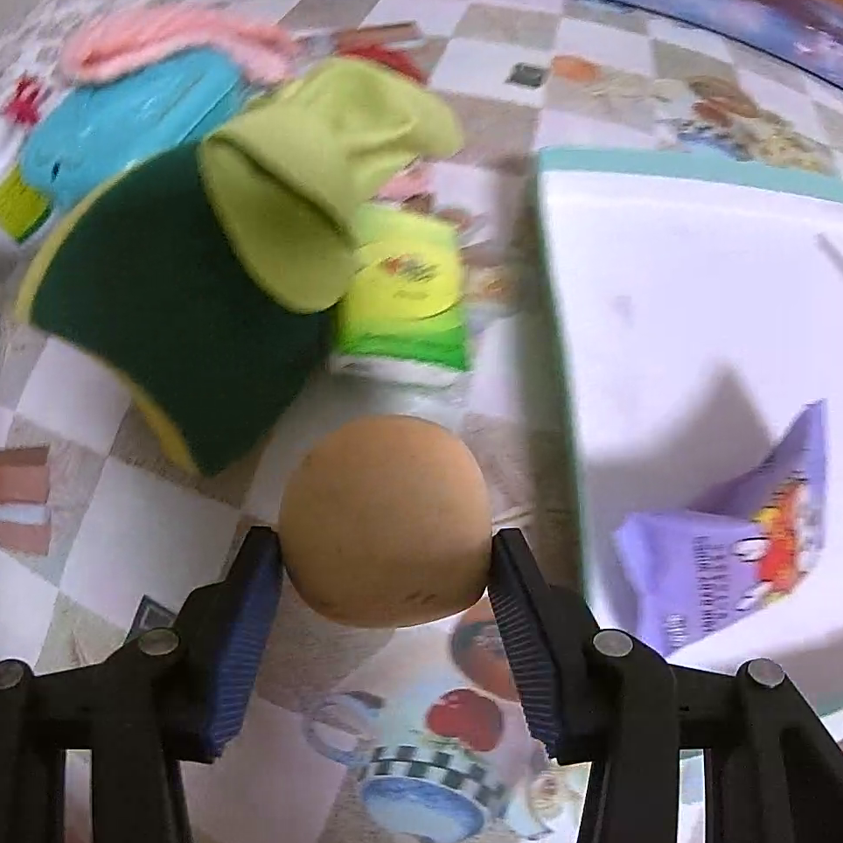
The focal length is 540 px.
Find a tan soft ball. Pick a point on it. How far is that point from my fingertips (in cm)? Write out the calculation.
Where the fingertips would meet: at (382, 546), depth ≈ 12.9 cm
Tan soft ball: at (386, 510), depth ≈ 10.8 cm
Ahead = object depth − fingertip depth = 10.8 − 12.9 = -2.1 cm
Right of the fingertips ≈ 0.0 cm
Down from the fingertips ≈ -1.4 cm
Distance = √(ahead² + right² + down²) = √((-2.1)² + 0.0² + (-1.4)²) = 2.5 cm
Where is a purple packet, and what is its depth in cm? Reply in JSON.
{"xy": [692, 569], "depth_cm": 13.2}
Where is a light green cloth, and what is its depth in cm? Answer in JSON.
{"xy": [289, 170], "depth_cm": 14.4}
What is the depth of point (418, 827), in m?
0.14
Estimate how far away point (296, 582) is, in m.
0.11
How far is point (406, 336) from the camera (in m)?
0.18
